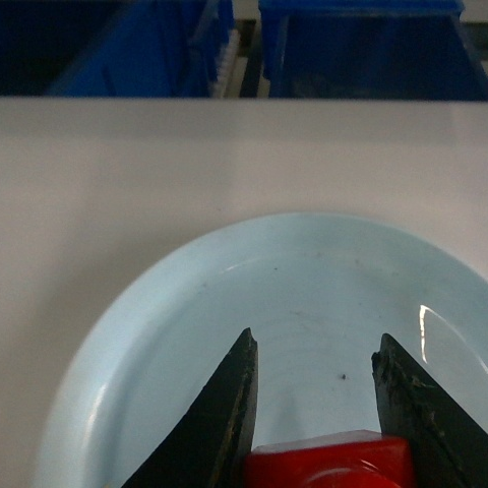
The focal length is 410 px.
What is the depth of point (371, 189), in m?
0.218
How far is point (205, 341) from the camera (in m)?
0.174
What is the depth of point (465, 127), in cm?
24.3
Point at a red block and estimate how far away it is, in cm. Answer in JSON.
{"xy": [331, 464], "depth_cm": 7.0}
